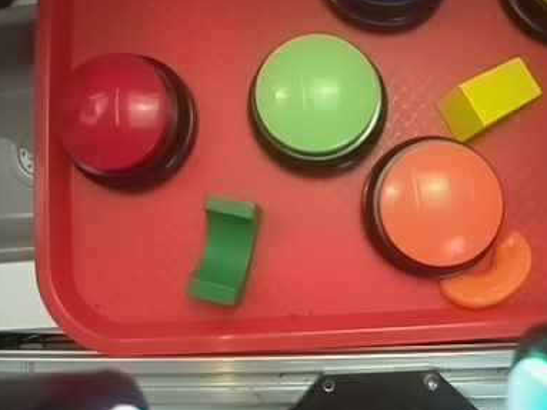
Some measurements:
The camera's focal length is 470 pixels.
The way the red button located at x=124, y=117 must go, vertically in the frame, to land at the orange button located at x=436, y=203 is down.
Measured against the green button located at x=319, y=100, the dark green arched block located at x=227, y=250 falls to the left in the image.
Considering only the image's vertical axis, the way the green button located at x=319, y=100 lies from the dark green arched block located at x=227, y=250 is up.
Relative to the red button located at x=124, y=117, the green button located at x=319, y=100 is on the right in the image.
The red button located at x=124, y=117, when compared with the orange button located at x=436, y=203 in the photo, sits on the left.
